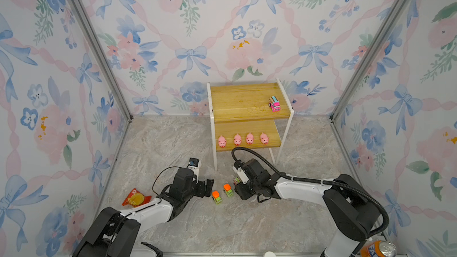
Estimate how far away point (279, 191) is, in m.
0.654
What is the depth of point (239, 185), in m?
0.830
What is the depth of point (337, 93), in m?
1.133
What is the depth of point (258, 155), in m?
0.688
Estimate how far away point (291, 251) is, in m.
0.797
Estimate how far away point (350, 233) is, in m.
0.491
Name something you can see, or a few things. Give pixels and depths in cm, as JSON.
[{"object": "orange soda can", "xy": [379, 252], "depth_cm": 69.4}]
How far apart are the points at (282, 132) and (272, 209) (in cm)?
44.1
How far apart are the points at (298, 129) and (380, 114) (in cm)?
36.3
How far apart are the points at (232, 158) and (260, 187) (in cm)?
15.6
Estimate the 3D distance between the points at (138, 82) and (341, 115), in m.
1.112
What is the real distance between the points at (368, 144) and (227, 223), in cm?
73.3
